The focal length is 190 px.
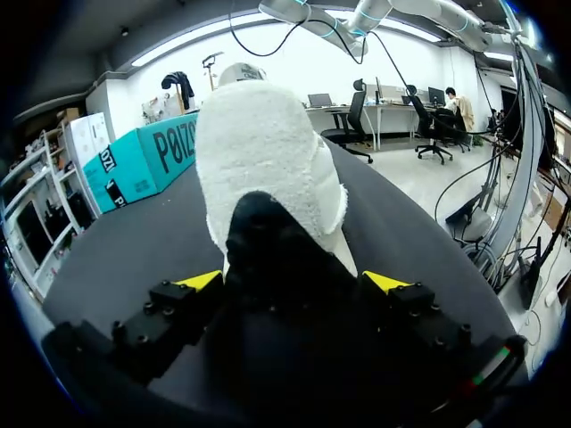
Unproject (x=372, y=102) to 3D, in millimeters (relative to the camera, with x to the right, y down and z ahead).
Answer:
(1280, -1667, 2364)

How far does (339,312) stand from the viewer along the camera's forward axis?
9.9 centimetres

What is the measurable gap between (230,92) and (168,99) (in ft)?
12.177

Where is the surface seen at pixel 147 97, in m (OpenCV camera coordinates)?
(-2.710, -2.139, 2.318)

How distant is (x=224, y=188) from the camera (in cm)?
7.3

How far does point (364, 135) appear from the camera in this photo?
2084 millimetres

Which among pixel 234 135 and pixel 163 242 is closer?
pixel 234 135

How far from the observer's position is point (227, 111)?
63mm

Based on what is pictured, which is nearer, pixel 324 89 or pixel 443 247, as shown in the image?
pixel 443 247

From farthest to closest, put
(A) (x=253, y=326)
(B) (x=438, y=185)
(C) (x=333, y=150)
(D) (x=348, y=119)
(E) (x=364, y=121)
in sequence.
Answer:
1. (E) (x=364, y=121)
2. (D) (x=348, y=119)
3. (B) (x=438, y=185)
4. (C) (x=333, y=150)
5. (A) (x=253, y=326)

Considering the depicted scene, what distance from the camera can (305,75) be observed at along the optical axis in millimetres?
2548

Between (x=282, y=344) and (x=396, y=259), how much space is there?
0.325 ft

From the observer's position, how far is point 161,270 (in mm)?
149

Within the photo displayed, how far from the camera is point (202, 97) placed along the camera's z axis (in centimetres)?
245.8

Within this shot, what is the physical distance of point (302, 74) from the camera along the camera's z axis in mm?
2537

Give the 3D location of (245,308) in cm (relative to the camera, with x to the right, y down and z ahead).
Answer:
(-2.8, 6.3, 10.7)

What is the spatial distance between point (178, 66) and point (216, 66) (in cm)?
75.0

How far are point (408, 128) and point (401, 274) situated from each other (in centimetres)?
420.3

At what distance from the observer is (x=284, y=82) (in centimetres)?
259.5

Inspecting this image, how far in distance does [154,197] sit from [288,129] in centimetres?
39.2

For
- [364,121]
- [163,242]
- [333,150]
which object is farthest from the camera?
[364,121]

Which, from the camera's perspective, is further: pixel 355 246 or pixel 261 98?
pixel 355 246

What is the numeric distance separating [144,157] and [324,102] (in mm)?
2972
